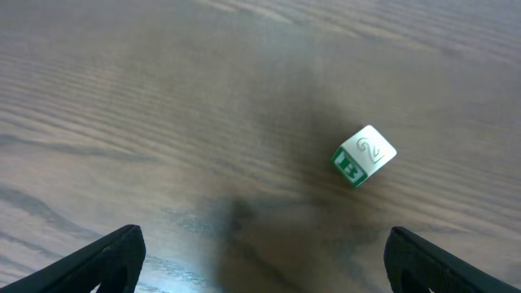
Query: Tell me the width of the block seen at (366, 151) in the real world.
Result: Something like 1.6 in.
Query: Estimate the camera's range to the block seen at (366, 151).
Result: The camera is 7.6 in from the block seen at (366, 151).
